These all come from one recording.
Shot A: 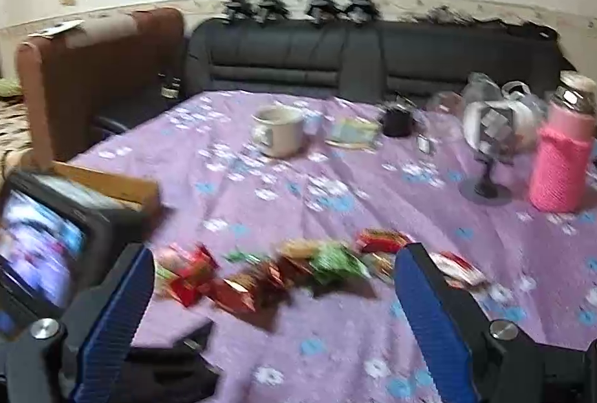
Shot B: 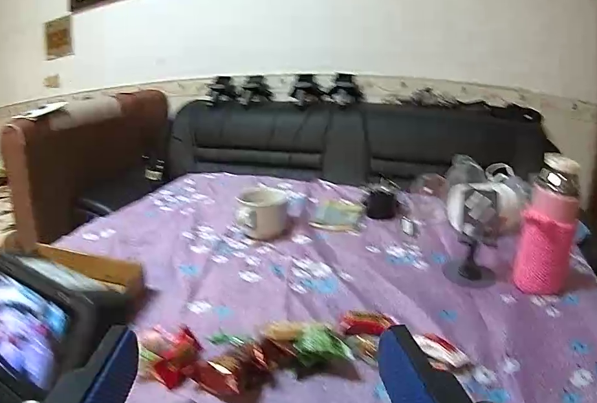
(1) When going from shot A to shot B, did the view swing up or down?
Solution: Up
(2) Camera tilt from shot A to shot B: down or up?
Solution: Up
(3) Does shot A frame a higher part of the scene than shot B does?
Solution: No
